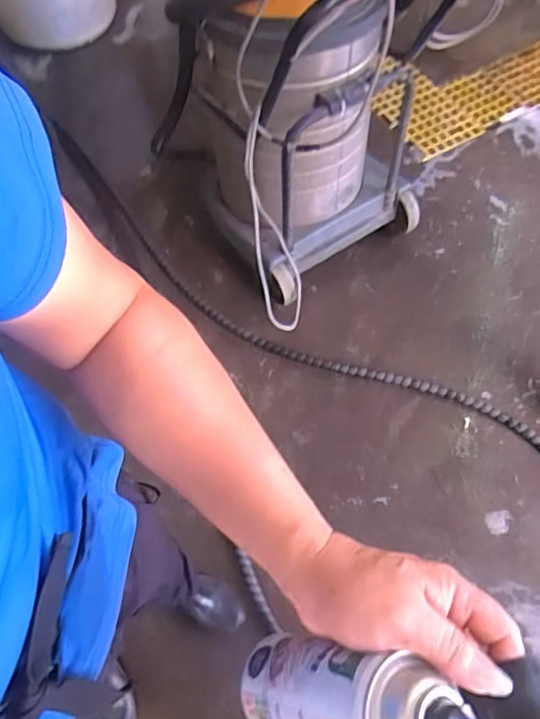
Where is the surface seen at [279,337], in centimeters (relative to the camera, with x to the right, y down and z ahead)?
(2.9, -6.7, 169.8)

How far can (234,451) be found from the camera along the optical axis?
365 millimetres

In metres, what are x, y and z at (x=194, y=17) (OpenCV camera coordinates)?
(-0.165, -0.749, 1.252)

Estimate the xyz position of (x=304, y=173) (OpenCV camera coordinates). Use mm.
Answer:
(91, -491, 1514)

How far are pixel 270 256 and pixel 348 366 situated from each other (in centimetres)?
39.0

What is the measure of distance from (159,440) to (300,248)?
1.403m

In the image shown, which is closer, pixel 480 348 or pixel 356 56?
pixel 356 56

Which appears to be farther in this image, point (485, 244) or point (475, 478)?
point (485, 244)

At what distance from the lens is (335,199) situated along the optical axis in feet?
5.496

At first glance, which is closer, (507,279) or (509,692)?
(509,692)

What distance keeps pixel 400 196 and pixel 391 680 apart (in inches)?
66.64

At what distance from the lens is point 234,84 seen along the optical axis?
50.69 inches

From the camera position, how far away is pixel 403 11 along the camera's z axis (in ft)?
4.660

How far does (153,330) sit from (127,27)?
7.680 feet

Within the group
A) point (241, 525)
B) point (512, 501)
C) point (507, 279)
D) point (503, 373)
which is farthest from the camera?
point (507, 279)

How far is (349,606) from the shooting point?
31.3cm

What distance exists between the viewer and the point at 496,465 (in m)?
1.529

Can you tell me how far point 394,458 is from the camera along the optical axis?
5.029ft

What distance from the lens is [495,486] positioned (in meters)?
1.500

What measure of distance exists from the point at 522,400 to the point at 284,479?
1434mm

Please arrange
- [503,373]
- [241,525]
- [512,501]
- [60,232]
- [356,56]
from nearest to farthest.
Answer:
[60,232]
[241,525]
[356,56]
[512,501]
[503,373]

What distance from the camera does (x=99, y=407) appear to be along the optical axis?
0.398 m

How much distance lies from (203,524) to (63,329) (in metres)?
1.176
